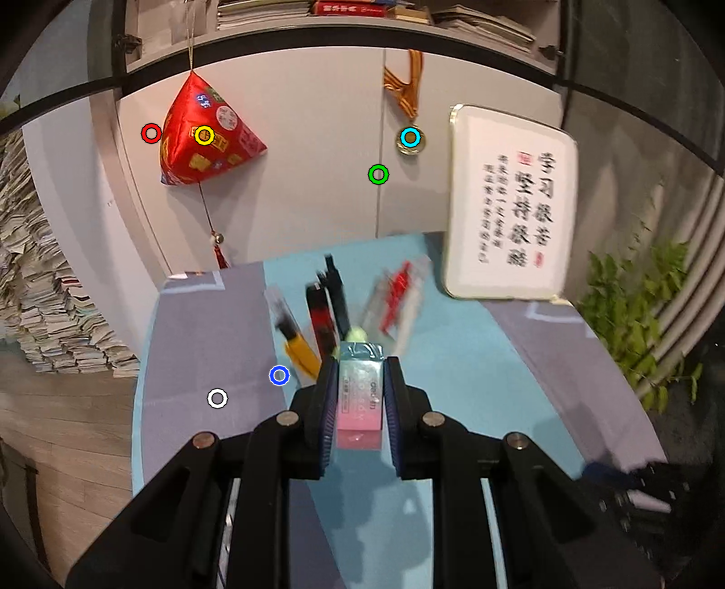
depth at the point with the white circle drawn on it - 23.4 cm
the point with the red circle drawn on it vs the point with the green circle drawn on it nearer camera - the point with the red circle drawn on it
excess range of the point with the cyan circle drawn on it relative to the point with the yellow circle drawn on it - 20.2 cm
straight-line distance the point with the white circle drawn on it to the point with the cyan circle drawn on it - 55.1 cm
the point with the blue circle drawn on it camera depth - 25.9 cm
